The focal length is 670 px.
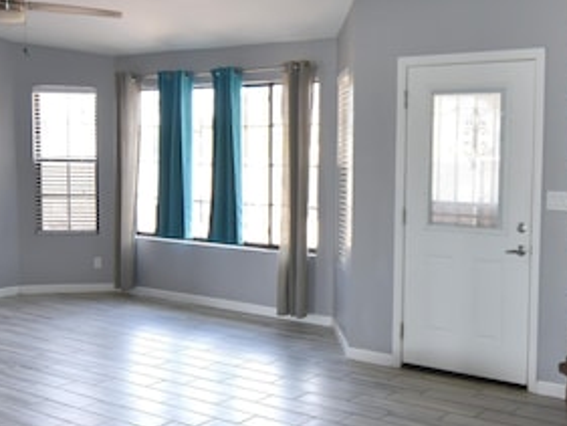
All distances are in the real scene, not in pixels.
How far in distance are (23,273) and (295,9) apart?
450 cm

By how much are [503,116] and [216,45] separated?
11.9 feet

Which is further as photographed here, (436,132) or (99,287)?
(99,287)

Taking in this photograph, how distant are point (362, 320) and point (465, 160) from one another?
4.79 feet

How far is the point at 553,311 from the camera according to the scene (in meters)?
4.06

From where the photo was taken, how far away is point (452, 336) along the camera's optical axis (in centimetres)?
458

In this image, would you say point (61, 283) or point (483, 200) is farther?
point (61, 283)

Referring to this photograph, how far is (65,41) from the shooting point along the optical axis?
739cm

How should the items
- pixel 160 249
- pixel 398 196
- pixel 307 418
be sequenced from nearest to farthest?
pixel 307 418
pixel 398 196
pixel 160 249

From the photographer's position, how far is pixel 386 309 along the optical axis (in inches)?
194

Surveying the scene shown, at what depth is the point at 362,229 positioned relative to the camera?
5.03 meters

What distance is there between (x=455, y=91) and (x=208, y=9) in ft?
7.26

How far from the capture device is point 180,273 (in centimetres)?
752

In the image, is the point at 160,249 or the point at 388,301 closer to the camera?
the point at 388,301

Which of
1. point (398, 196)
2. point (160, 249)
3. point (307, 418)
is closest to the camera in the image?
point (307, 418)

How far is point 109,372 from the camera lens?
5.07 m

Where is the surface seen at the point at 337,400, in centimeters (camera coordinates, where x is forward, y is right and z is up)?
(427, 35, -118)

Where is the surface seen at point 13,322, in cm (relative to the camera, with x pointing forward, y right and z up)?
(670, -236, -97)

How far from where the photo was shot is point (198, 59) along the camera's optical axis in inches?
286

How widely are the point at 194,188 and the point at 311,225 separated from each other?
5.08 feet

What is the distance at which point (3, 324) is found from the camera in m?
6.63

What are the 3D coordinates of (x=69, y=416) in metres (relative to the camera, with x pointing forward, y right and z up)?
(4.24, -1.19, -1.17)

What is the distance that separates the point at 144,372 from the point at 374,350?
5.33 feet
